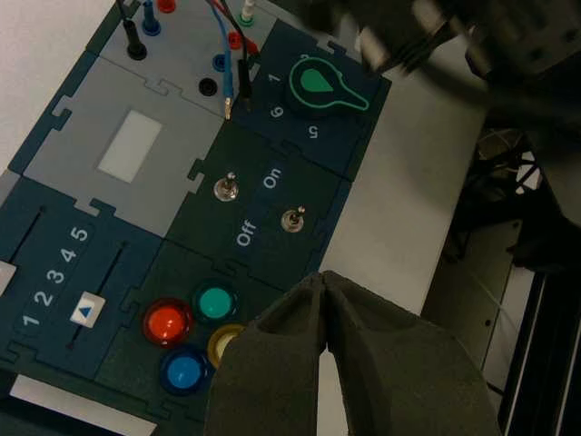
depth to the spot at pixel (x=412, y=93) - 44.0 centimetres
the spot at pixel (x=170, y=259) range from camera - 26.9 centimetres
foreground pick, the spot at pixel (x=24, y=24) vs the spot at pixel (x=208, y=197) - the spot at pixel (x=208, y=197)
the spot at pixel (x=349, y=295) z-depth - 11.3 centimetres
